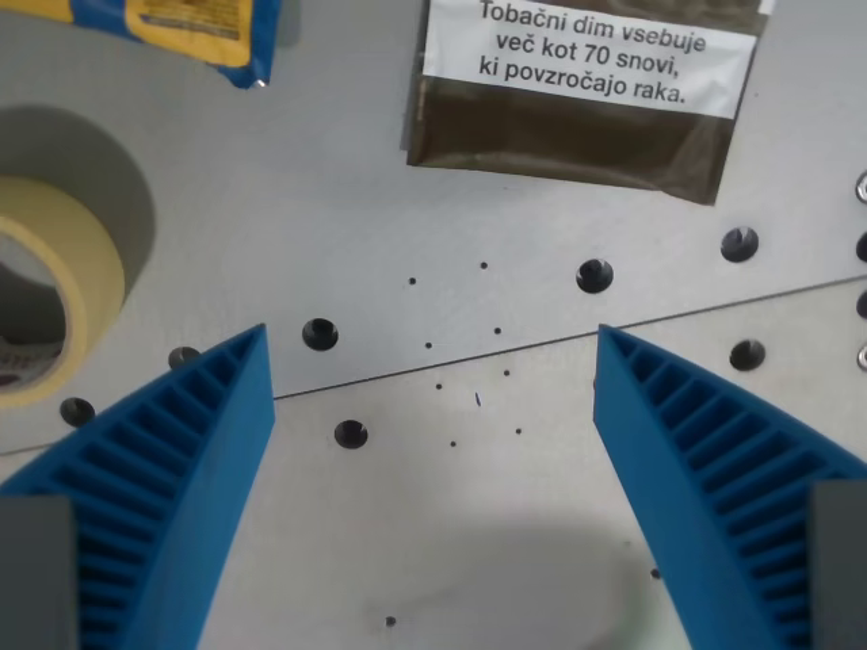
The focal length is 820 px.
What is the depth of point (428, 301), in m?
0.407
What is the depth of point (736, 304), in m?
0.411
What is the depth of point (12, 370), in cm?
38.3
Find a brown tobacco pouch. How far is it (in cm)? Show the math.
Pixel: (591, 91)
Edge pixels: (419, 59), (740, 102)
Apparent span = √((740 - 419)² + (102 - 59)²) = 324 px
True span ≈ 14.3 cm
Distance from the camera = focal length · true span / apparent span = 820 · 14.3 / 324 = 36.2 cm
